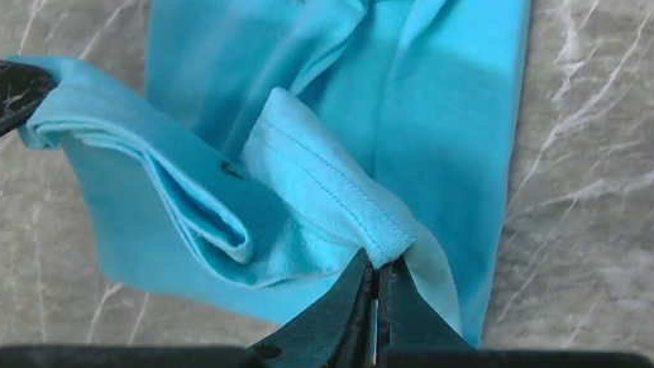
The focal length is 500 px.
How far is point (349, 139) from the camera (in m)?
0.260
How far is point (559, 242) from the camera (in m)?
0.247
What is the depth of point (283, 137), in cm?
16.1
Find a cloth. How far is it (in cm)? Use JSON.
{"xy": [402, 33], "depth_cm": 23.6}
